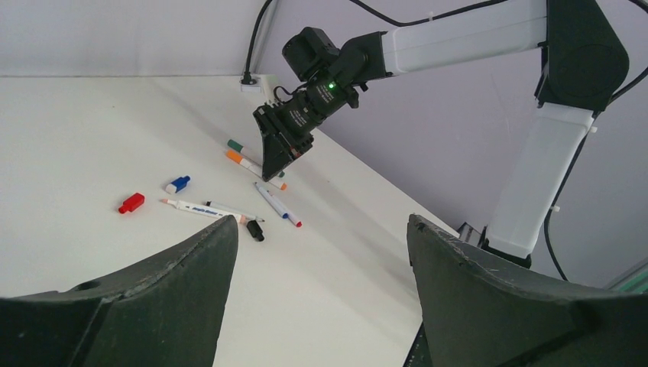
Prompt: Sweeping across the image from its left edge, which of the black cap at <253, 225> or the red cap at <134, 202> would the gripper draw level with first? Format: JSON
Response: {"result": "the red cap"}

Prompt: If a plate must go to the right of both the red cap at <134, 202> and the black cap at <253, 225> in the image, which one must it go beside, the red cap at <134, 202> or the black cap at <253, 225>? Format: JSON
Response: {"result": "the black cap"}

